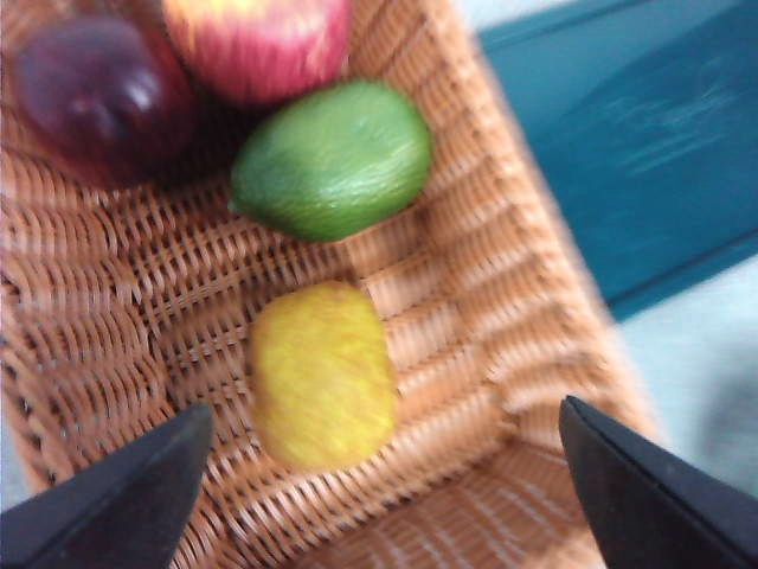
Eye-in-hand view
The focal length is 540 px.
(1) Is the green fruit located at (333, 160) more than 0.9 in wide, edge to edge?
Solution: yes
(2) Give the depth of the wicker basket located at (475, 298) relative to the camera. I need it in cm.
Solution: Approximately 23.7 cm.
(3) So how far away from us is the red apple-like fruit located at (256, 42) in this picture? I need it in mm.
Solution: Roughly 189 mm from the viewpoint.
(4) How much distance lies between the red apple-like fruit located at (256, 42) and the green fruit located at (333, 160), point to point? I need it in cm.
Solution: It comes to 4.8 cm.
